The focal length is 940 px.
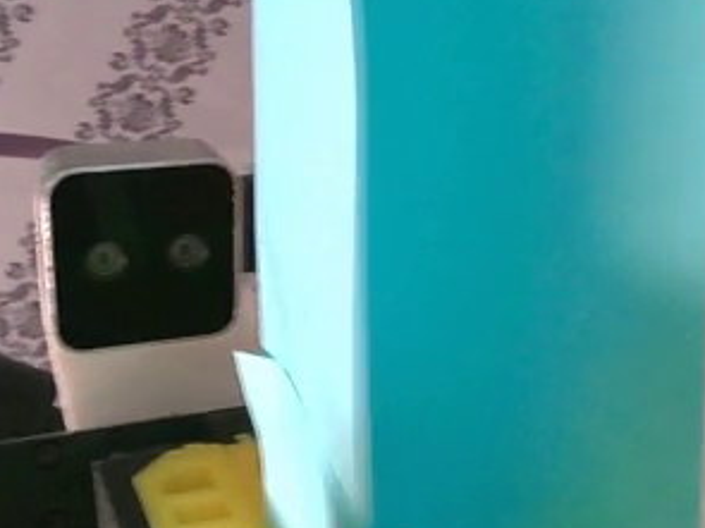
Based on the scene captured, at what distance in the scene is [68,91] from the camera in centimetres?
71.7

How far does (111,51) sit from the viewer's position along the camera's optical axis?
2.364 feet

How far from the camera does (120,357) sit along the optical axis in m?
0.197

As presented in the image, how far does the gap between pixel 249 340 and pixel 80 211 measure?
46 millimetres

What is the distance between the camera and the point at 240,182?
0.639 feet

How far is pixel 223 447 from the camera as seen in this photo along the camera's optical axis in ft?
0.646

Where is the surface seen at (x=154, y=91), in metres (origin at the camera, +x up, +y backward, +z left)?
(0.137, -0.734, 0.158)

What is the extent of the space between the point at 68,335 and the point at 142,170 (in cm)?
3.8

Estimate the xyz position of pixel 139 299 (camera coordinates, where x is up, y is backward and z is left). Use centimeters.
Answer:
(-0.7, -19.4, 4.4)

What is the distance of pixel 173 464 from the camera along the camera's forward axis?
18.8 cm

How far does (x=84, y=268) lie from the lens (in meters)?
0.188

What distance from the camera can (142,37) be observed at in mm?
725

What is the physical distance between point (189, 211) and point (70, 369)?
1.63 inches

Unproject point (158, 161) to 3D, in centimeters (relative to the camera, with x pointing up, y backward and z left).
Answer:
(2.1, -18.9, 4.0)

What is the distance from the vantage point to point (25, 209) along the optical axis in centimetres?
71.5
